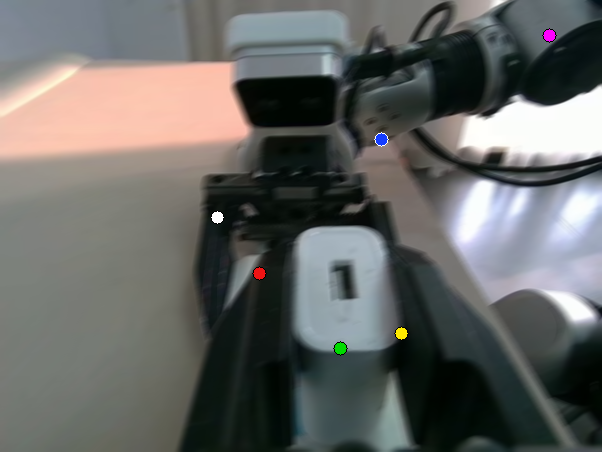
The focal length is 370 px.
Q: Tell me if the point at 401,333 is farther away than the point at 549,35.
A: No.
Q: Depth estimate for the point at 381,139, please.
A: Roughly 10.7 inches.
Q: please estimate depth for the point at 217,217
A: Roughly 6.6 inches.
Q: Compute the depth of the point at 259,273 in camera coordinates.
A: Roughly 3.2 inches.
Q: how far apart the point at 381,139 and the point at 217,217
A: Roughly 6.0 inches.
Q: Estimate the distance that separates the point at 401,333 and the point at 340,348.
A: Roughly 0.5 inches.
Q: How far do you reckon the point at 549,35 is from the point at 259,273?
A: Roughly 10.0 inches.
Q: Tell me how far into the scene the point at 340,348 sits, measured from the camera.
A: Roughly 2.8 inches.
